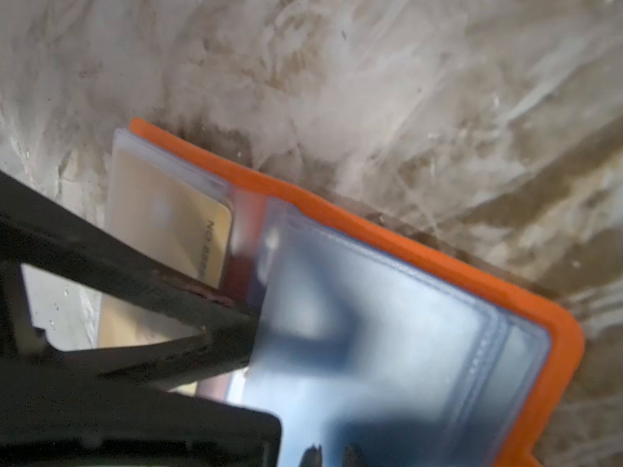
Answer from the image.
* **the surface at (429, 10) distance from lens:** 0.080 m
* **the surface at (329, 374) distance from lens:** 0.093 m
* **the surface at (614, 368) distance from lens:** 0.064 m
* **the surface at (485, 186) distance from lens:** 0.075 m
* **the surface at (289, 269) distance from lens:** 0.098 m
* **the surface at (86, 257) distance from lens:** 0.086 m
